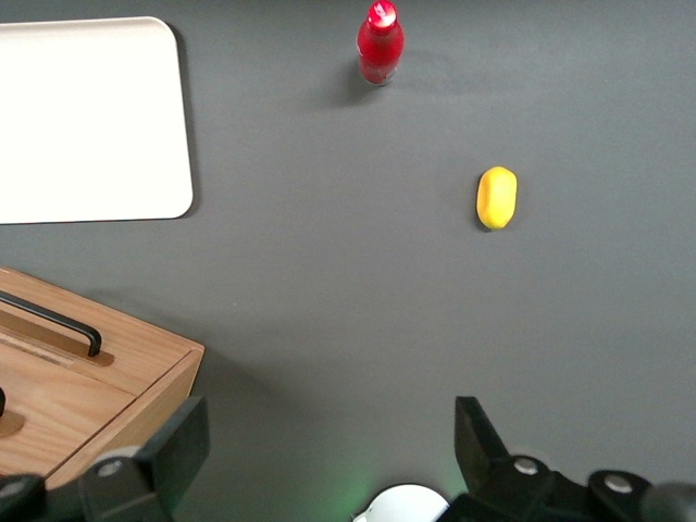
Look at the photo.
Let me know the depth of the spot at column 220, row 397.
About 659 millimeters from the camera.

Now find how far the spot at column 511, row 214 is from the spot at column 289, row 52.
They're about 370 millimeters apart.

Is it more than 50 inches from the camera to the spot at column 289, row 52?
Nope

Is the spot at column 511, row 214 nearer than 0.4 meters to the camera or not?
Nope

